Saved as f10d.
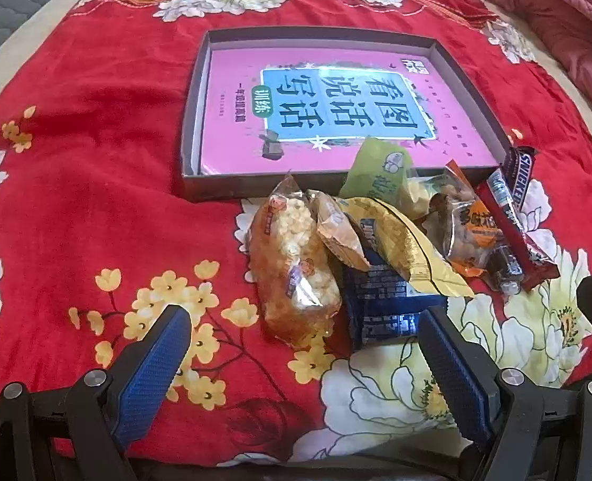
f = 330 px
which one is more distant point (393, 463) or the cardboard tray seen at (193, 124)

the cardboard tray seen at (193, 124)

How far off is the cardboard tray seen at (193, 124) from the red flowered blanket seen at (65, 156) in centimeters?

13.9 cm

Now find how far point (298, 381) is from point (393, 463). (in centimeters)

9.5 cm

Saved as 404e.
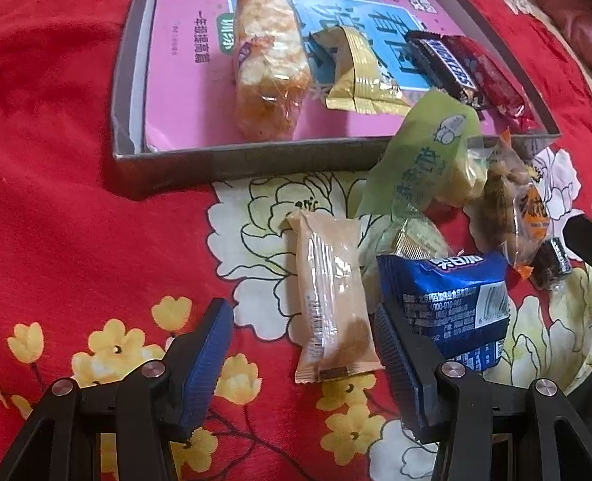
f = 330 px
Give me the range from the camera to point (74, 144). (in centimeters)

14.1 cm

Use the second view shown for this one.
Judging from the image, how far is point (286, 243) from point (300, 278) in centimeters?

2.1 cm

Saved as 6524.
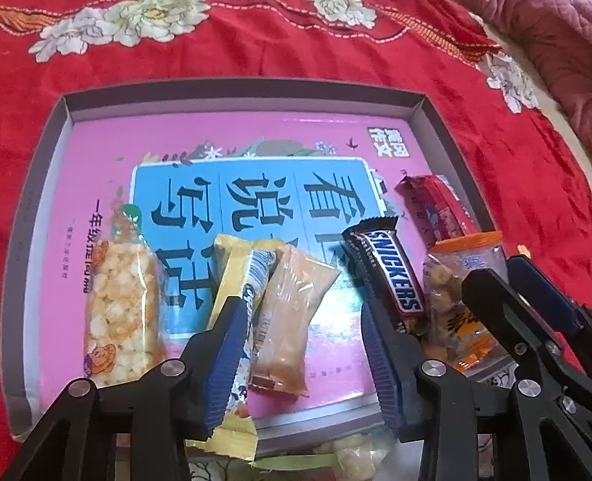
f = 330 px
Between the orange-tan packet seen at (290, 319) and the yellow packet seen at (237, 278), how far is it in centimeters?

3.3 cm

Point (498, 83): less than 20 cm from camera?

no

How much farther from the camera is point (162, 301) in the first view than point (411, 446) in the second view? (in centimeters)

7.0 cm

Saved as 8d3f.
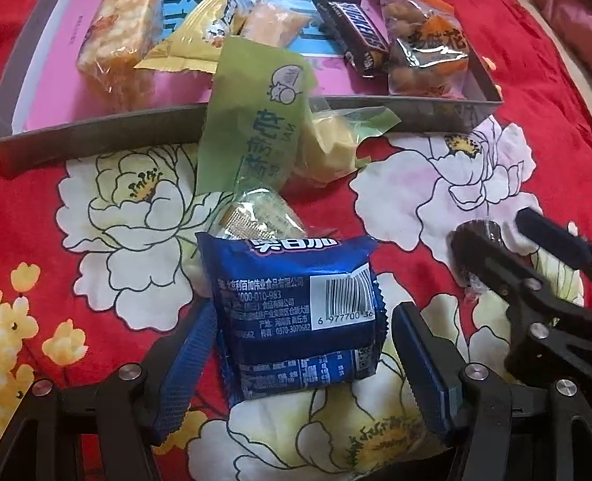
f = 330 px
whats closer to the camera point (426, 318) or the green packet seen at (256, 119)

the green packet seen at (256, 119)

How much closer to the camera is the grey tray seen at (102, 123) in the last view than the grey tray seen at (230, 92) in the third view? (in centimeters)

10.5 cm

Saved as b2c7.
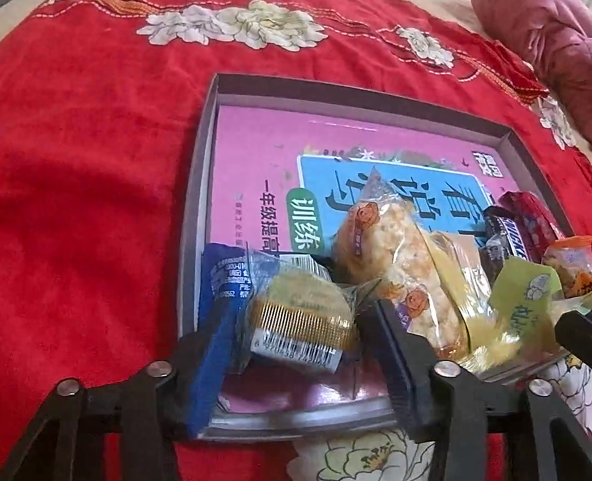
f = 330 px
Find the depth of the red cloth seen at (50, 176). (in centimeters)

14.8 cm

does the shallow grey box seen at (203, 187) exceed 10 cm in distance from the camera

yes

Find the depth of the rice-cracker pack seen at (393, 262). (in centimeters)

13.6 cm

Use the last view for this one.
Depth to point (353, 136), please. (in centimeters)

24.6 cm

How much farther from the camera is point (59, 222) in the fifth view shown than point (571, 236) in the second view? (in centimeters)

3.4 cm

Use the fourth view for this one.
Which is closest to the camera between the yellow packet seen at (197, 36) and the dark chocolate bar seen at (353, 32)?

the yellow packet

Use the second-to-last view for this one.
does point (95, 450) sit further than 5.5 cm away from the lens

yes

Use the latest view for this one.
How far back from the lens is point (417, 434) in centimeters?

6.5 cm

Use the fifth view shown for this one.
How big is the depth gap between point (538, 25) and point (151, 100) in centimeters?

24.0 cm

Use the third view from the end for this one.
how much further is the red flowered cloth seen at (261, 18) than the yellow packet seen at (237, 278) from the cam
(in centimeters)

13.3 cm

